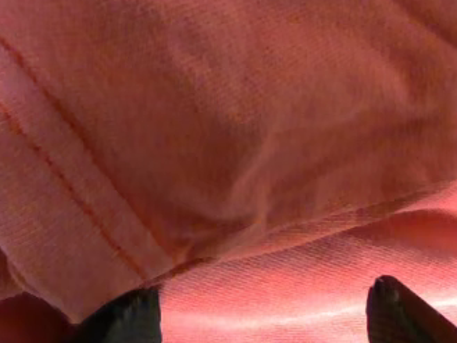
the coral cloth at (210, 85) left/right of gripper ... left
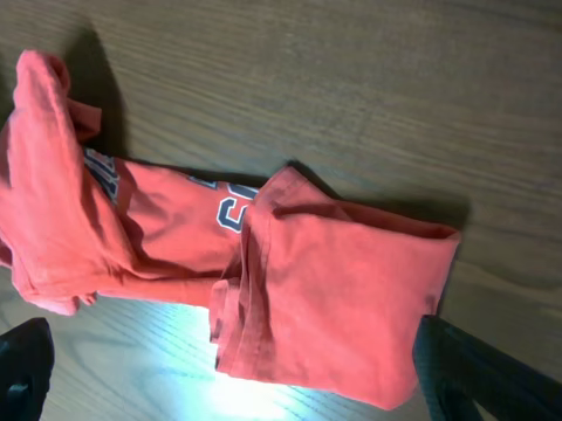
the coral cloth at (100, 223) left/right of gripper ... left
